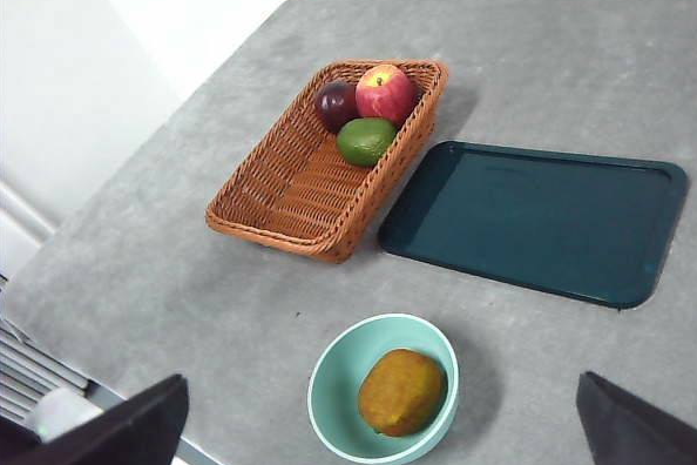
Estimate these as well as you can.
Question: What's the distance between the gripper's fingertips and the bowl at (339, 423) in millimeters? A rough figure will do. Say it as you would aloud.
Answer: Three hundred eleven millimetres

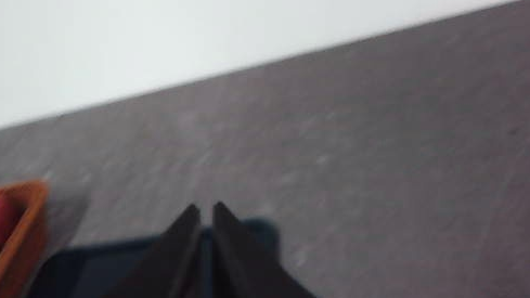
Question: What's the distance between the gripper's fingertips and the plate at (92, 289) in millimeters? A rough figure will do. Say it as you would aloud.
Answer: Four hundred eighteen millimetres

